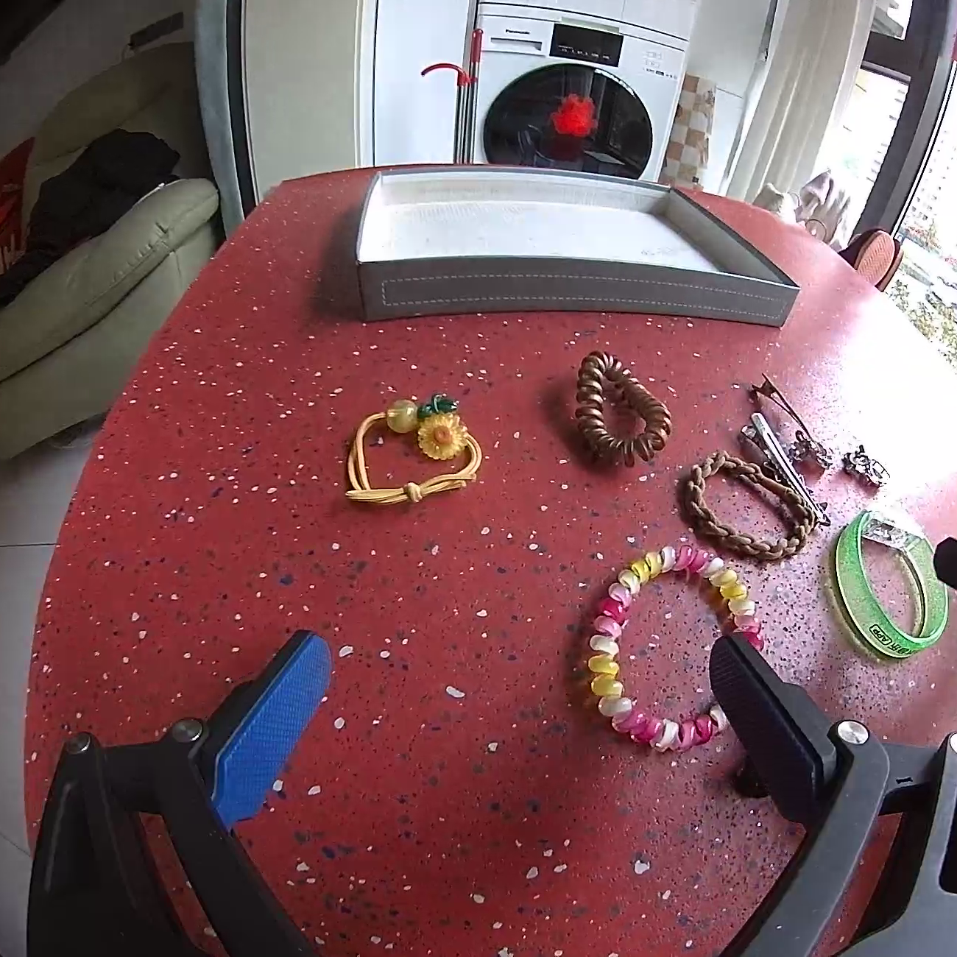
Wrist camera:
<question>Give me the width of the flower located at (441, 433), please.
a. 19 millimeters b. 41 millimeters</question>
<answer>a</answer>
